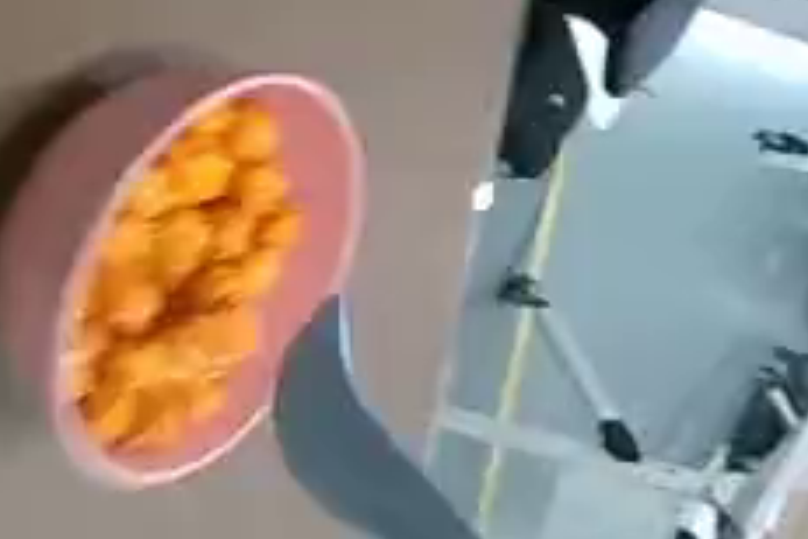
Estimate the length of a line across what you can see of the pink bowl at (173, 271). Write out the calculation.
True size ≈ 12.4 cm
Edge pixels: (59, 438), (270, 75)
Size in pixels = sqrt((270 - 59)^2 + (438 - 75)^2) = 420 px
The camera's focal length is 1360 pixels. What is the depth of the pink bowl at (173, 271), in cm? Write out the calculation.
Distance from the camera = focal length * true size / size in pixels = 1360 * 12.4 / 420 = 40.2 cm
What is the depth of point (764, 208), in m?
5.227
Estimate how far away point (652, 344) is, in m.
4.415
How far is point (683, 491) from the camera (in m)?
2.574
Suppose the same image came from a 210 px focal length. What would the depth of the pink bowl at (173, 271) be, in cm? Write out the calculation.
Distance from the camera = focal length * true size / size in pixels = 210 * 12.4 / 420 = 6.2 cm
